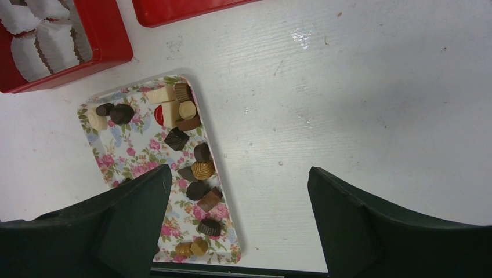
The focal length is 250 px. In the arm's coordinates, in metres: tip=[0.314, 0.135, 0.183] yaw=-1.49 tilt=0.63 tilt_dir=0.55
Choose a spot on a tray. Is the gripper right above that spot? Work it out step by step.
Tray: at (130, 157)
Where the gripper would land: (285, 110)
Error right in the image ≈ -0.244 m
Error up in the image ≈ -0.092 m
Image right, in the arm's axes = (cos(yaw), sin(yaw)) = (cos(-1.49), sin(-1.49)) = (0.081, -0.997)
Image up, in the arm's axes = (-sin(yaw), cos(yaw)) = (0.997, 0.081)
Move = error right × image right + error up × image up = -0.244 × (0.081, -0.997) + (-0.092) × (0.997, 0.081) = (-0.111, 0.236) m
New position = tip + move = (0.314, 0.135) + (-0.111, 0.236) = (0.203, 0.371) m
Length of the move = √((-0.111)² + 0.236²) = 0.261 m
Lined up (within 0.02 m)? 0.261 ≥ 0.02, so no
